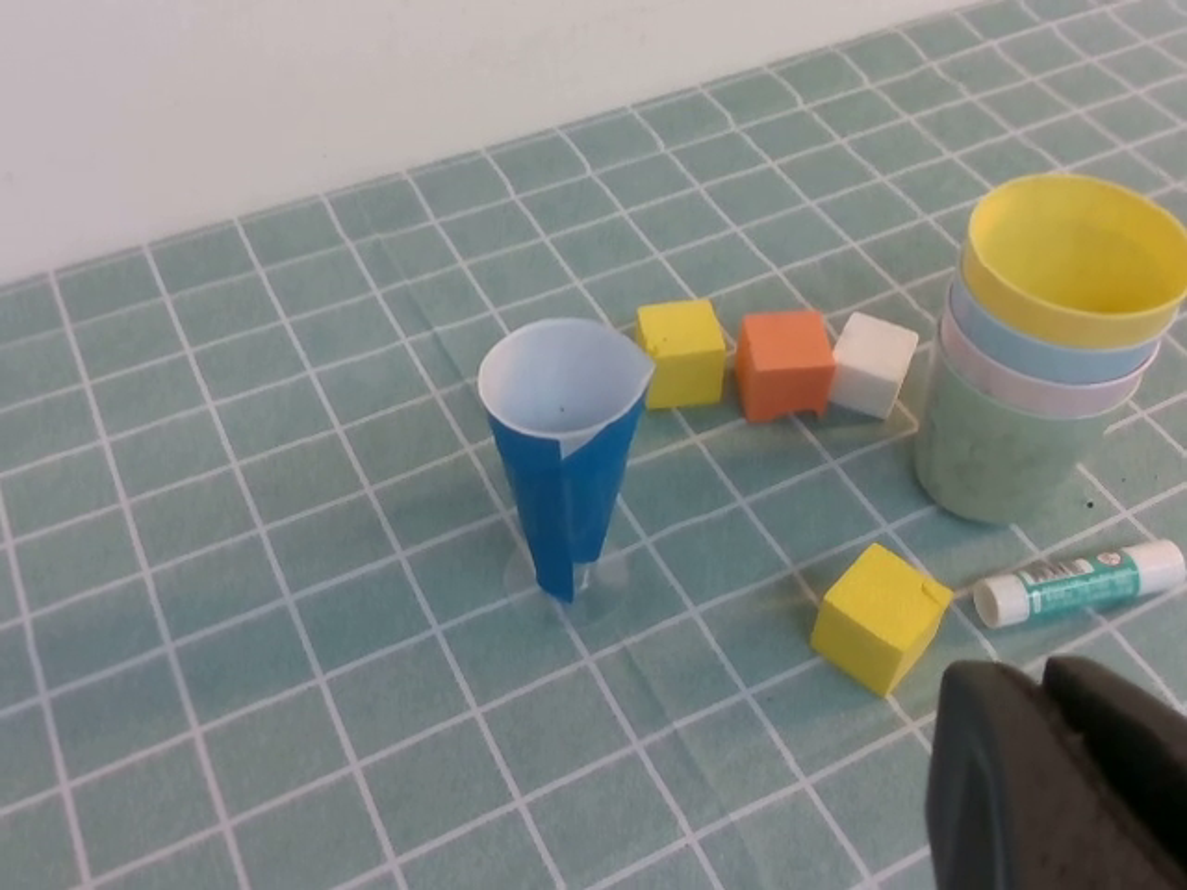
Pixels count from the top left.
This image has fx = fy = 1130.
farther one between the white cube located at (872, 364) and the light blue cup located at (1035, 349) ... white cube
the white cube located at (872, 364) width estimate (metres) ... 0.033
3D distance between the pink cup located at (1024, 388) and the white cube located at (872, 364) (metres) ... 0.107
